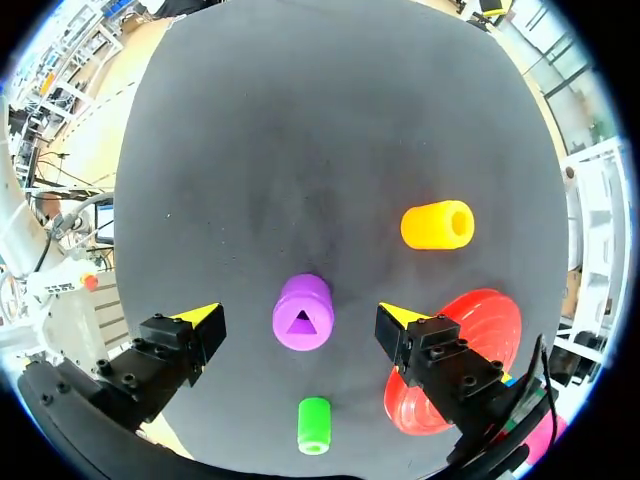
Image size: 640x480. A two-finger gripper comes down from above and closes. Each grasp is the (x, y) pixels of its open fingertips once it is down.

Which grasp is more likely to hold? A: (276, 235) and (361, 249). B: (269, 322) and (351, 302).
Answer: B

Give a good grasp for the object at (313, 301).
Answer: [[266, 295], [348, 310]]

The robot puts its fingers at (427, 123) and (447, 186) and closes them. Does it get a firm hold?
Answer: No

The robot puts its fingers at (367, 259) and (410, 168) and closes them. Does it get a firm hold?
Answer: No

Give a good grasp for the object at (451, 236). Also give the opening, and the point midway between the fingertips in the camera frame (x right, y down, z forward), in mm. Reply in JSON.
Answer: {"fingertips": [[425, 189], [434, 264]], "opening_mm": 50, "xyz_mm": [80, -4, 120]}

